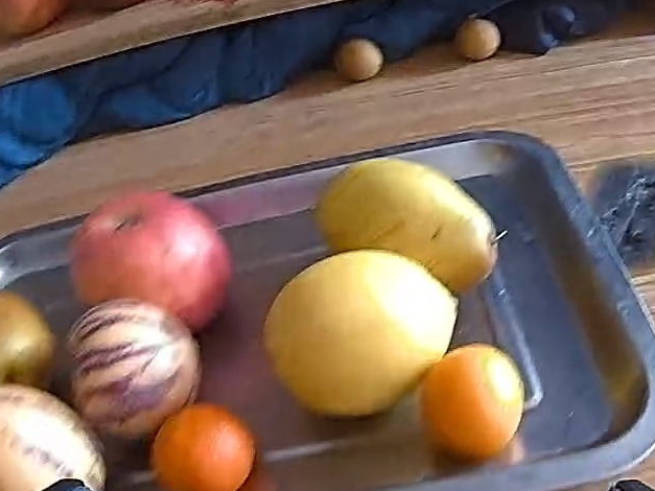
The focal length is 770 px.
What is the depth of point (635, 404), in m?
0.245
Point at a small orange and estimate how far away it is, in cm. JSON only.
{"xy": [471, 392], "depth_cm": 23.6}
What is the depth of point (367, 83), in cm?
46.4
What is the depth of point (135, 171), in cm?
43.7
